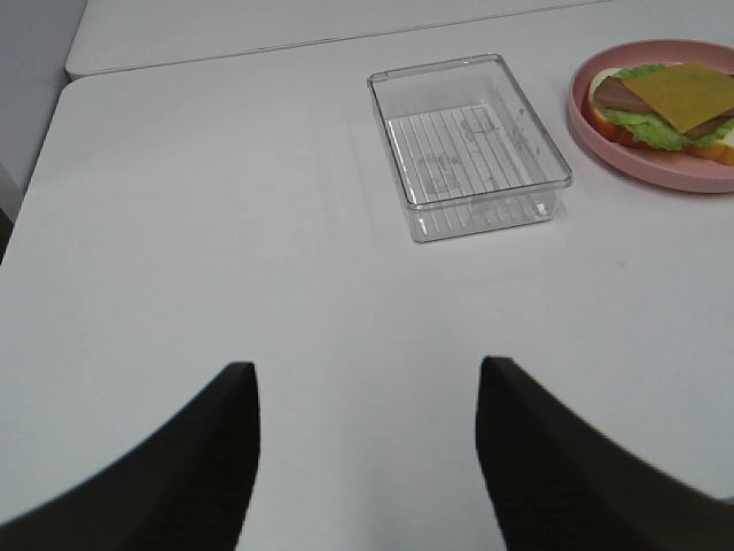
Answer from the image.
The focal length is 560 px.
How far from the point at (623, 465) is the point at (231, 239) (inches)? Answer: 17.3 in
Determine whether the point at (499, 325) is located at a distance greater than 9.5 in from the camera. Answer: yes
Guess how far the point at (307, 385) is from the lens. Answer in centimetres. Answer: 39.3 cm
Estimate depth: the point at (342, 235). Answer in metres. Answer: 0.485 m
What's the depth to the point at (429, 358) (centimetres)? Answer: 40.1 cm
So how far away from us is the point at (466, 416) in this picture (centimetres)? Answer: 37.1 cm
